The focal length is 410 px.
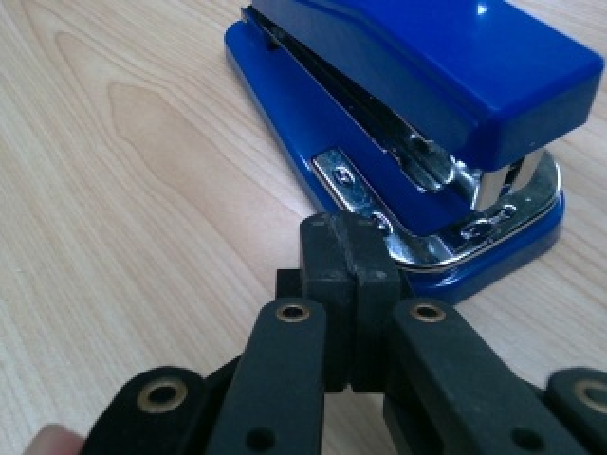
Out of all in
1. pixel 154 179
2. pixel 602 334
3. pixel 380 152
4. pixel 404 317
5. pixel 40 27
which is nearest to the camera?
pixel 404 317

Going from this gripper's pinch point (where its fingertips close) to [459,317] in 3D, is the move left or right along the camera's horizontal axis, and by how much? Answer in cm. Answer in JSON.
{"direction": "right", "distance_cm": 1.8}

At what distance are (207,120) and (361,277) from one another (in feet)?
0.342

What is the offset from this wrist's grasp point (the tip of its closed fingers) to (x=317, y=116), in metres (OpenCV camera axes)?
(-0.004, -0.042, 0.020)

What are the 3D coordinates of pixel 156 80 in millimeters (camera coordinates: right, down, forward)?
(-61, -61, 170)

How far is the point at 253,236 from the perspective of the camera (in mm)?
124

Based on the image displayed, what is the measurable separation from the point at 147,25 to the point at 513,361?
201 mm

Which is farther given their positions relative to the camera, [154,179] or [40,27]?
[40,27]

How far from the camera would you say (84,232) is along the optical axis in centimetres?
13.4

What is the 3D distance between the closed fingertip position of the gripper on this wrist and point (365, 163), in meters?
0.027

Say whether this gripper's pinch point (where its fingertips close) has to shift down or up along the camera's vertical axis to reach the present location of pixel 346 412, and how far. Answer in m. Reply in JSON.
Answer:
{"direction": "down", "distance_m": 0.034}

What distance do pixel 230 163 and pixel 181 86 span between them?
50 millimetres

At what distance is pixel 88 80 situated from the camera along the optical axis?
0.177 metres

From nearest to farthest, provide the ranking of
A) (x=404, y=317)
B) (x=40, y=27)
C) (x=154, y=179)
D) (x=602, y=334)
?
1. (x=404, y=317)
2. (x=602, y=334)
3. (x=154, y=179)
4. (x=40, y=27)

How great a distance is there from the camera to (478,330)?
10.1 cm

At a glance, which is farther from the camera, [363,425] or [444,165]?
[444,165]

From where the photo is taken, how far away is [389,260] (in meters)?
0.076

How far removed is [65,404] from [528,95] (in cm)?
12.8

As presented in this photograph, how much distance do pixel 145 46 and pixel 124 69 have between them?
1.5cm

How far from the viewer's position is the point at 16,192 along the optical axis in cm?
14.8

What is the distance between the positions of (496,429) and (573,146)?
108 mm

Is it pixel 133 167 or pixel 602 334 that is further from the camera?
pixel 133 167

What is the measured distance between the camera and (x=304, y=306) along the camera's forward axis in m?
0.072

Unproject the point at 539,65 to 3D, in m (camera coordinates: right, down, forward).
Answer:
(0.044, -0.030, 0.077)

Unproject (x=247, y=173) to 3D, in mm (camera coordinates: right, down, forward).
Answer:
(-19, -18, 137)

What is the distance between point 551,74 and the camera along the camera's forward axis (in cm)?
7.6

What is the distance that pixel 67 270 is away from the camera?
0.417 feet
